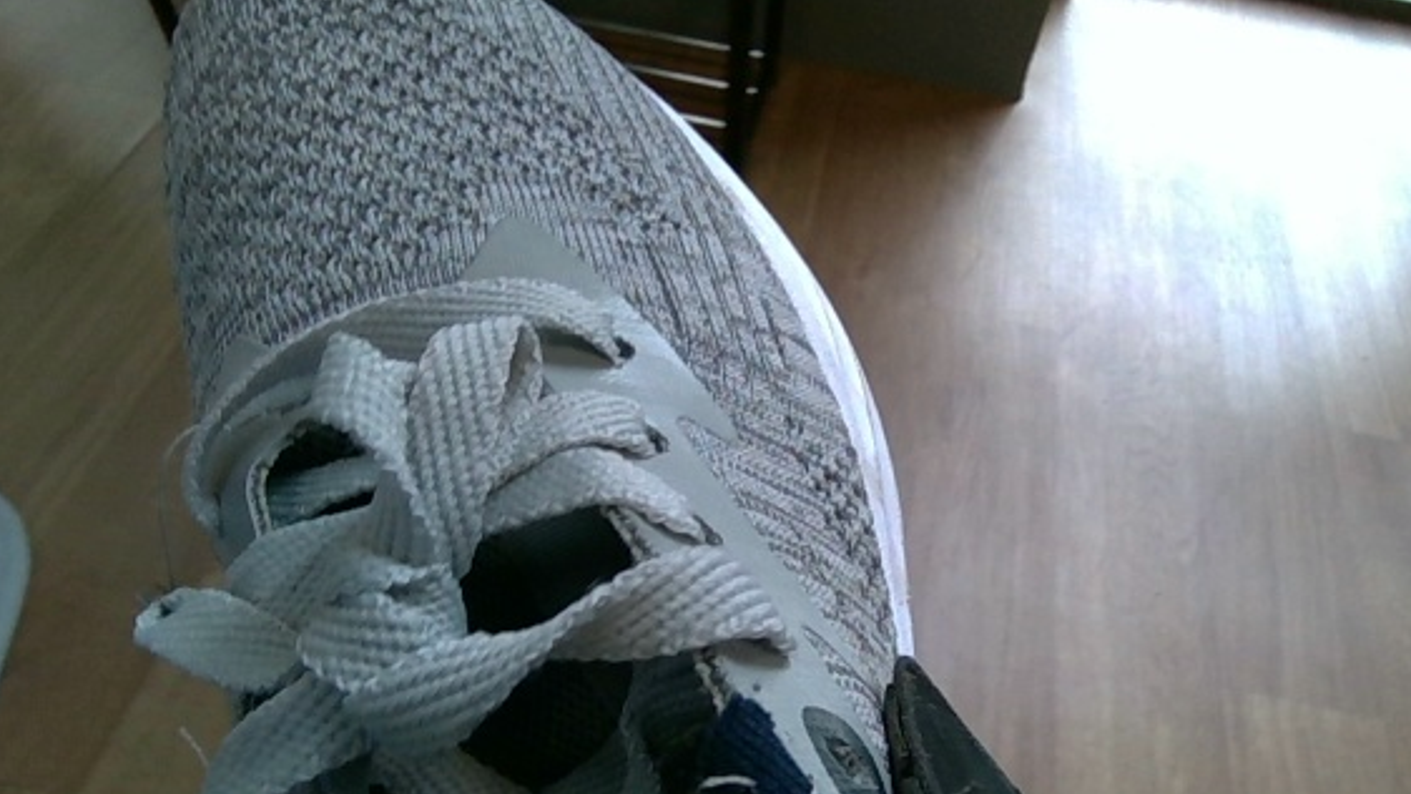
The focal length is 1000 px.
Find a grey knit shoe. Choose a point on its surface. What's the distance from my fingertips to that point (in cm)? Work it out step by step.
Where the fingertips would meet: at (872, 691), depth: about 10.0 cm
Grey knit shoe: at (551, 636), depth: about 7.4 cm
Forward = object depth - fingertip depth = 7.4 - 10.0 = -2.6 cm
Right of the fingertips: about -2.6 cm
Down from the fingertips: about -1.0 cm
Straight-line distance = sqrt(forward^2 + right^2 + down^2) = sqrt((-2.6)^2 + (-2.6)^2 + (-1.0)^2) = 3.8 cm
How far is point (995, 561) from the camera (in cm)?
69.3
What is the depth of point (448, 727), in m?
0.07
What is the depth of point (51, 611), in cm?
60.5
